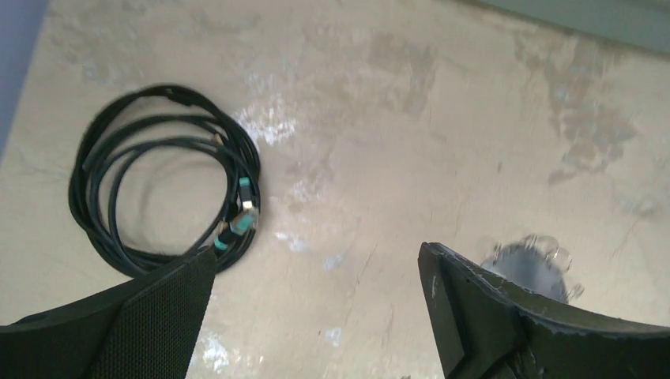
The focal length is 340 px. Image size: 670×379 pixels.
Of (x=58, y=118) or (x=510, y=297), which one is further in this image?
(x=58, y=118)

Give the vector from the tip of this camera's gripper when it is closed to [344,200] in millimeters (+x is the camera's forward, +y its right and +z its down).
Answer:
(185, 12, -15)

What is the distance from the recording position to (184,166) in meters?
0.327

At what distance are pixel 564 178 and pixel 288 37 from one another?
0.320 metres

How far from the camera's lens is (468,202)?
34.1cm

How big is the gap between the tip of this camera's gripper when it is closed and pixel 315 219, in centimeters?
18.2

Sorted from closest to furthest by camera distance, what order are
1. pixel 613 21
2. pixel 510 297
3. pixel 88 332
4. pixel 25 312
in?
pixel 88 332, pixel 510 297, pixel 25 312, pixel 613 21

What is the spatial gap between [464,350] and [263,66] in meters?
0.319

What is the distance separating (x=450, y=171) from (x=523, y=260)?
0.114 m

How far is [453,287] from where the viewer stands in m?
0.111

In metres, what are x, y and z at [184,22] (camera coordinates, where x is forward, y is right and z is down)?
(0.344, -0.158, -0.171)

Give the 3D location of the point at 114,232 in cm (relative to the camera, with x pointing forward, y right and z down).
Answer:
(28.1, -18.7, 3.5)

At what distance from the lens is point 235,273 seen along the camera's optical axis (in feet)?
1.050

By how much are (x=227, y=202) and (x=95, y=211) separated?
0.122m

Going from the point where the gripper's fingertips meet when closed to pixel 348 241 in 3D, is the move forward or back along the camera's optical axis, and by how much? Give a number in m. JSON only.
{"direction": "forward", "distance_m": 0.181}

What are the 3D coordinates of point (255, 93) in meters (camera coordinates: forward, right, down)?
(0.340, -0.084, -0.097)

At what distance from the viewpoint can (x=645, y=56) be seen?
369 millimetres

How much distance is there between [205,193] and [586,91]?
0.409 metres

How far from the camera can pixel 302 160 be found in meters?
0.335

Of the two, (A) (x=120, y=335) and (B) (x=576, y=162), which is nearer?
(A) (x=120, y=335)

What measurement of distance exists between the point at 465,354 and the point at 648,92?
428 millimetres

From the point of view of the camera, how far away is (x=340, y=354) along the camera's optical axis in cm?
31.8

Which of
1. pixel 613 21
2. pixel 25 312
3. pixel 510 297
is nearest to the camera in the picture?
pixel 510 297

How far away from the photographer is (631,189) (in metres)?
0.353

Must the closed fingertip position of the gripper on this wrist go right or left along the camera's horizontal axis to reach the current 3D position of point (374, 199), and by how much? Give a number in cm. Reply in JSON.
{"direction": "right", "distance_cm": 4.2}

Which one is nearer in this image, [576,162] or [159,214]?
[159,214]

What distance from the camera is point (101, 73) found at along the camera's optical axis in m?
0.333
